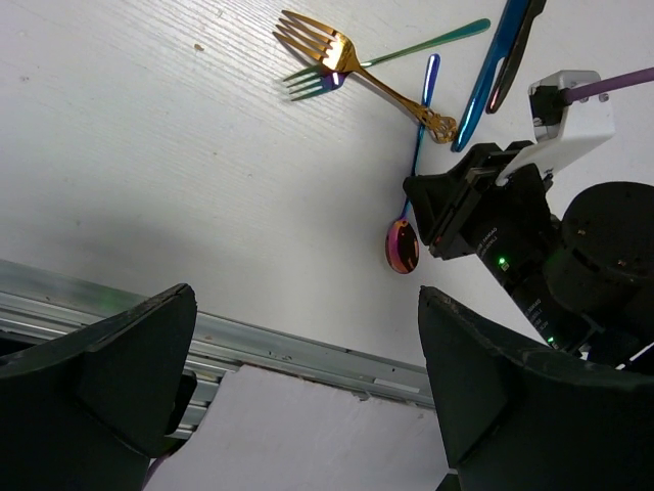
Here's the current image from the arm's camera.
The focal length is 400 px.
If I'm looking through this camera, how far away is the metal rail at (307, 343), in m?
roughly 0.429 metres
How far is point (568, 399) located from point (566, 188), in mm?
roughly 502 millimetres
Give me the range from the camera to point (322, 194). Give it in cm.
roughly 37.3 centimetres
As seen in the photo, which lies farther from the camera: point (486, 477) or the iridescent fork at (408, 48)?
the iridescent fork at (408, 48)
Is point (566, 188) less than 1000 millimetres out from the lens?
yes
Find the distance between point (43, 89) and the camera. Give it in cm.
roughly 27.8 centimetres
